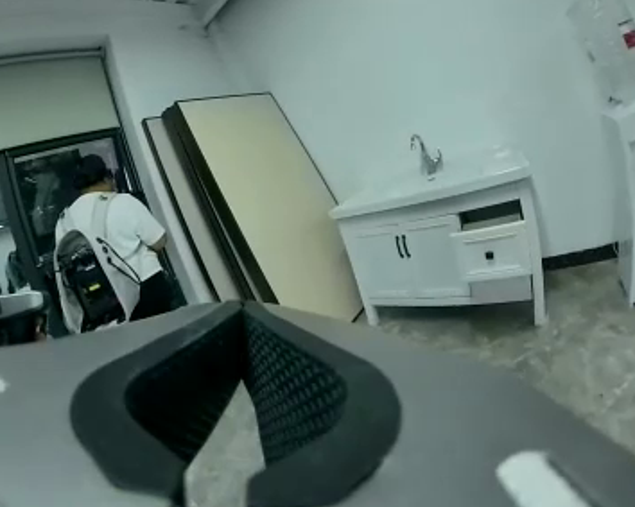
1. Find any drawer and give the pixel.
(494, 251)
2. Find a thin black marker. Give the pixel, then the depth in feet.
Not in the image.
